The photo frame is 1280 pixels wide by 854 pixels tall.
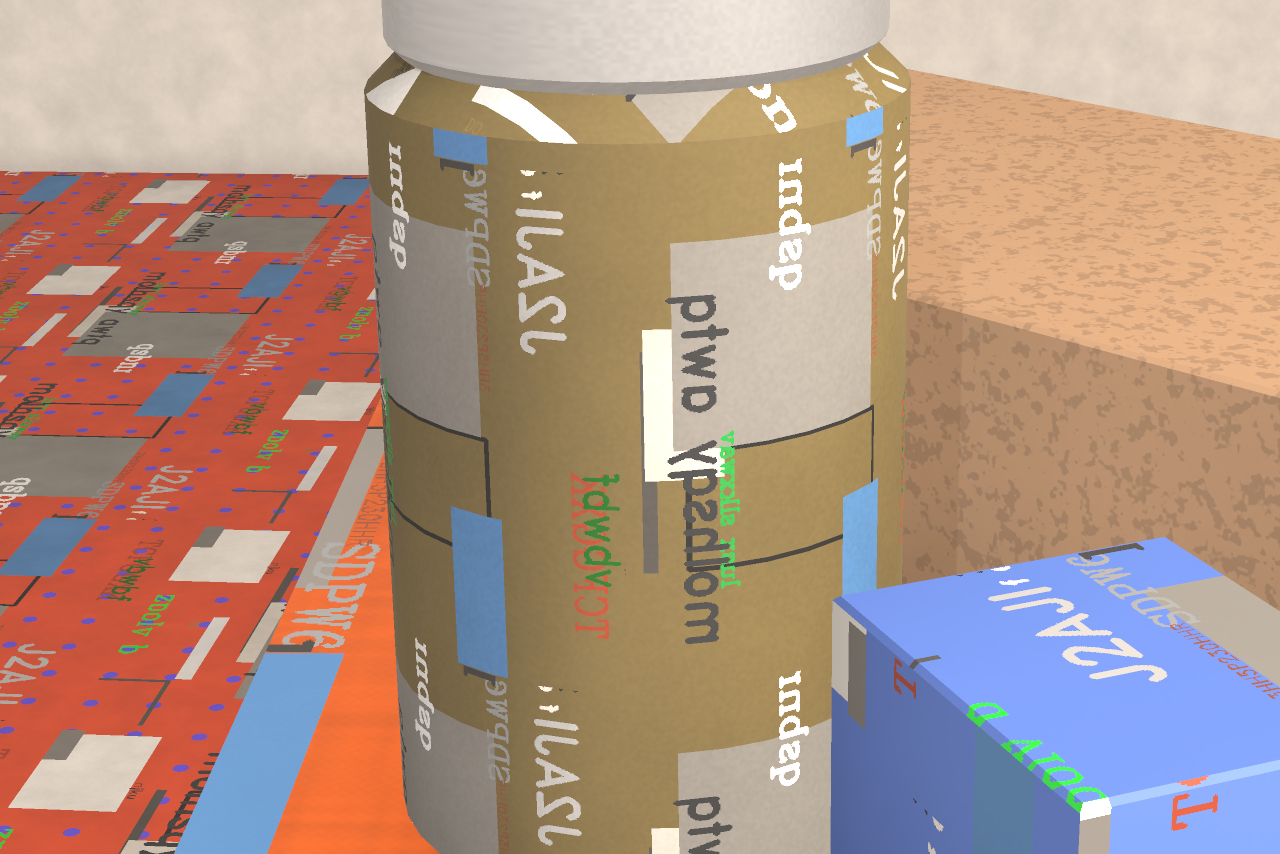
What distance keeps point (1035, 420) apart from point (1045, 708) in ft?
0.354

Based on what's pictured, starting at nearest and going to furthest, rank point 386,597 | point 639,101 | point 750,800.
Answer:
point 639,101
point 750,800
point 386,597

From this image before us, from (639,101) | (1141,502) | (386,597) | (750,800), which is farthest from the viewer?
(386,597)

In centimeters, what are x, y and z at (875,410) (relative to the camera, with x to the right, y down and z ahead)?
(3.1, -0.2, 34.5)

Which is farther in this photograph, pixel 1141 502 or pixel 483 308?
pixel 1141 502

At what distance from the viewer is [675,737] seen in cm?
34.3

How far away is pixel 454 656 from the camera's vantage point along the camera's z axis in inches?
13.81

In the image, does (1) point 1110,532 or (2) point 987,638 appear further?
(1) point 1110,532

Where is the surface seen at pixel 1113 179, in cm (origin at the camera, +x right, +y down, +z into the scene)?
(9.0, -4.7, 49.0)

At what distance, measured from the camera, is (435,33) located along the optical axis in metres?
0.325

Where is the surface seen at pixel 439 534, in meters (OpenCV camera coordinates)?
(-0.027, 0.014, 0.346)

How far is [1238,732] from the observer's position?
0.993 ft

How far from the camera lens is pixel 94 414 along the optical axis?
253.7 centimetres

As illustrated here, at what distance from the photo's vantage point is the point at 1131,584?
34.4 cm

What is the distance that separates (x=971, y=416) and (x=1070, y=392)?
22mm

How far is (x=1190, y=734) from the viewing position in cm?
30.3

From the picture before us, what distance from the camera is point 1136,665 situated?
320 mm

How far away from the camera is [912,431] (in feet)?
1.415

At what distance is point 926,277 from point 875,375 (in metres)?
0.092

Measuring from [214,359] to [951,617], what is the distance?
7.896ft

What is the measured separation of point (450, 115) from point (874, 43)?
0.056 m

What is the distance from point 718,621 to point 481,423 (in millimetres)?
40

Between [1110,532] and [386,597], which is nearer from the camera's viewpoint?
[1110,532]
